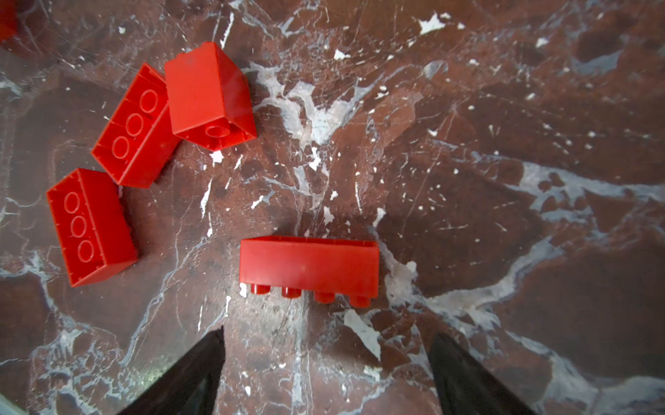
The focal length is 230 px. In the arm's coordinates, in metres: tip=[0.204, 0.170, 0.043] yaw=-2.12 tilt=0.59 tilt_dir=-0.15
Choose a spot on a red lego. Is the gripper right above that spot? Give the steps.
Red lego: at (86, 209)
Where the gripper would land: (337, 311)
Gap right in the image ≈ -0.163 m
Gap up in the image ≈ 0.055 m
Image right, in the arm's axes = (cos(yaw), sin(yaw)) = (cos(-2.12), sin(-2.12)) = (-0.522, -0.853)
Image up, in the arm's axes = (-sin(yaw), cos(yaw)) = (0.853, -0.522)
Move = gap right × image right + gap up × image up = -0.163 × (-0.522, -0.853) + 0.055 × (0.853, -0.522) = (0.132, 0.110) m
Target = tip + move = (0.204, 0.170) + (0.132, 0.110) = (0.336, 0.280) m
Distance to move = √(0.132² + 0.110²) = 0.172 m
Lined up (within 0.02 m)? 0.172 ≥ 0.02, so no
